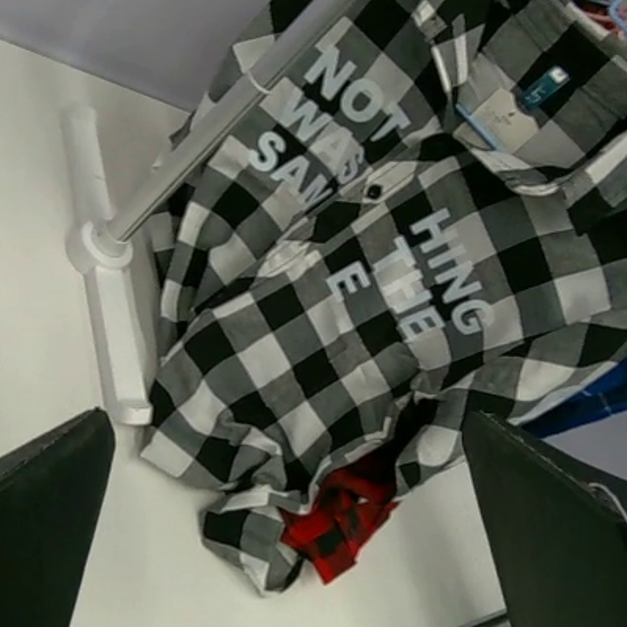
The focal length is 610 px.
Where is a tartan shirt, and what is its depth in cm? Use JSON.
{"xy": [377, 272], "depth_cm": 54.9}
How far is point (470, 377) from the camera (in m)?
0.51
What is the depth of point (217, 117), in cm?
47.8
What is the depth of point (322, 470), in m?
0.56
